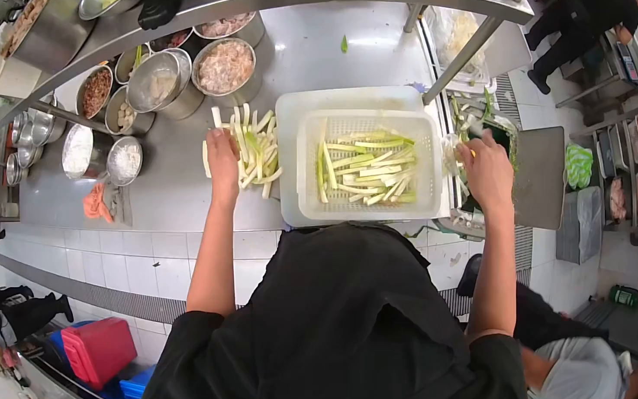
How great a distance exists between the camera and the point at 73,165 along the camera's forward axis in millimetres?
637

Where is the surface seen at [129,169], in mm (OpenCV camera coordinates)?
(-619, -92, 707)

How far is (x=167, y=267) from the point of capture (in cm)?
168.6

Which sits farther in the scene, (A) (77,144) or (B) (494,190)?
(A) (77,144)

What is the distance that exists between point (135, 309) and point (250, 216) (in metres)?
1.915

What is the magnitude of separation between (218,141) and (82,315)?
9.261 ft

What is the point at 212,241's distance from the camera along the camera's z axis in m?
0.441

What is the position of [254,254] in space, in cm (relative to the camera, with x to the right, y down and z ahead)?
(-39.2, 33.8, 156.8)

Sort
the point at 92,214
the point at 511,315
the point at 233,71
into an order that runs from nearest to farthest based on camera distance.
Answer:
the point at 511,315 < the point at 233,71 < the point at 92,214

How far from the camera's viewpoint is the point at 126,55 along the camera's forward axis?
2.110 ft

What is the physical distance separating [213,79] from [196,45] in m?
0.163

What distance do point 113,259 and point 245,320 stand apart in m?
2.238

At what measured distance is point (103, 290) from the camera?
172.1cm

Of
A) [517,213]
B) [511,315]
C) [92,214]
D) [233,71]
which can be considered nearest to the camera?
[511,315]

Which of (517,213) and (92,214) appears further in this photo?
(517,213)

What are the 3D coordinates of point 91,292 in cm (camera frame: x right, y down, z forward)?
(-219.0, 96.4, 176.5)

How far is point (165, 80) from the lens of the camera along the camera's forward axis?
1.927 ft

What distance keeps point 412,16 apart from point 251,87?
522 mm

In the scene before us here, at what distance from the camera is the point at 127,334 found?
164.5 centimetres

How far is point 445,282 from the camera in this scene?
5.209 feet

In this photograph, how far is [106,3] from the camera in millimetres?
203

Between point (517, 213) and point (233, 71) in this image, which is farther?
point (517, 213)

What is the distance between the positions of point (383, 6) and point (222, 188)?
0.776 metres
